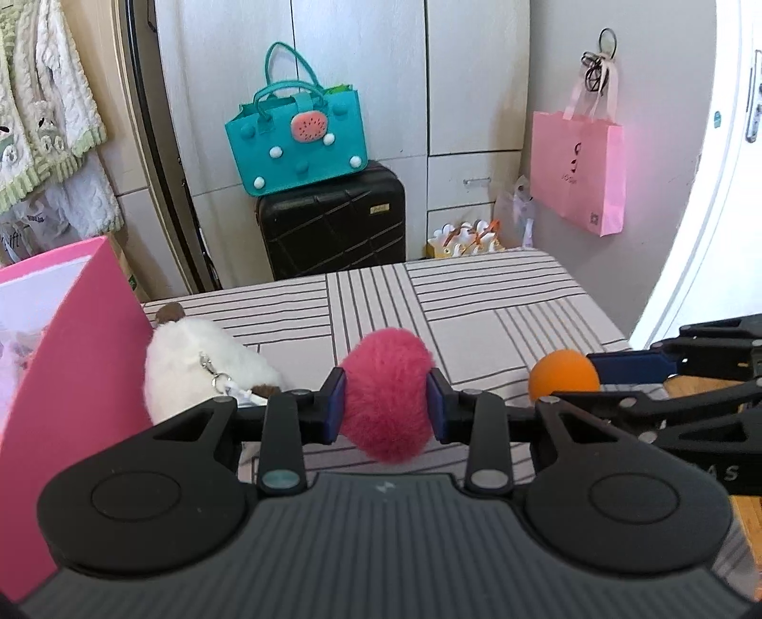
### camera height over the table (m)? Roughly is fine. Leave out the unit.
0.18

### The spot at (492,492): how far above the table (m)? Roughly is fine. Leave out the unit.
0.12

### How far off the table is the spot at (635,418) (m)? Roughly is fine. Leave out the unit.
0.08

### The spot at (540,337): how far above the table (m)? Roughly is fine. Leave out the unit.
0.00

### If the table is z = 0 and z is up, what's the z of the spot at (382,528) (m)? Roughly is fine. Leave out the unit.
0.12

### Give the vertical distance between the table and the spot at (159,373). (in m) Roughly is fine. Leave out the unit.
0.06

